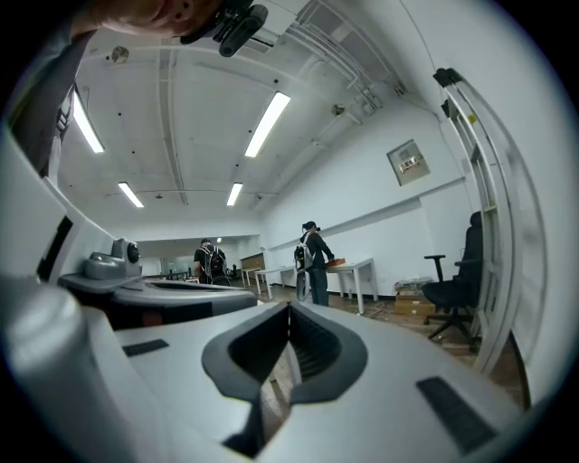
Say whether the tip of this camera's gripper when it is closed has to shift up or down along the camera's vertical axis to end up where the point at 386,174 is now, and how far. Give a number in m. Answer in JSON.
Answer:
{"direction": "up", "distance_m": 0.939}

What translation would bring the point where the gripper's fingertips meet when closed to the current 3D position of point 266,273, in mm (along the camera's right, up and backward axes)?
(-630, -917, -3303)

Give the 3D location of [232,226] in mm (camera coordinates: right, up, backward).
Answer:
(-2118, 332, -4662)

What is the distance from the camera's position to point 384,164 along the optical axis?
1660mm

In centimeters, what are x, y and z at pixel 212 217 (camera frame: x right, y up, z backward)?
(-273.8, 63.5, -433.3)

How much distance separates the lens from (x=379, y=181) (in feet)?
5.796

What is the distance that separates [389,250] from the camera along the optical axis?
181.8cm

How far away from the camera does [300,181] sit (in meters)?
3.204

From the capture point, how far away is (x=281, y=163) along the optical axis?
3.045 metres

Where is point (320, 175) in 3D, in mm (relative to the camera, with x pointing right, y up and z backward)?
(615, 1254, -2691)

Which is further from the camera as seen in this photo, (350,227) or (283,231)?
(283,231)

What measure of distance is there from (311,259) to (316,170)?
199.5 centimetres

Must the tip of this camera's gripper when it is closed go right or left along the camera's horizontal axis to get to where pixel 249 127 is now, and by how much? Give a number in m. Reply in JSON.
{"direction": "left", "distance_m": 0.748}

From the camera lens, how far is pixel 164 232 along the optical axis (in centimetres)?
340.1

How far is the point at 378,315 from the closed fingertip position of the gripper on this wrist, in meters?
2.090

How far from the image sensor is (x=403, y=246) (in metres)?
1.643

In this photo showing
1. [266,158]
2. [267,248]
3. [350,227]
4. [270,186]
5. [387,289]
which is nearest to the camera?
[387,289]

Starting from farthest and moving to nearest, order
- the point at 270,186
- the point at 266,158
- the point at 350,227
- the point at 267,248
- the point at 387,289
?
the point at 267,248
the point at 270,186
the point at 266,158
the point at 350,227
the point at 387,289

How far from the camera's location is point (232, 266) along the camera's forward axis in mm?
5972

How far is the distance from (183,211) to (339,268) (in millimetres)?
4871

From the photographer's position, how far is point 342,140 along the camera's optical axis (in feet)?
7.033

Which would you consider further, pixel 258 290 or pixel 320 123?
pixel 258 290

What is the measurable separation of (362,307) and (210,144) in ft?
12.698

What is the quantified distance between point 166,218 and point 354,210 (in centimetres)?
524.7

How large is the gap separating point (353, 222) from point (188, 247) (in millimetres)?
6052

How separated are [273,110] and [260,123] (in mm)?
253

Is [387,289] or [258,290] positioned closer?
[387,289]
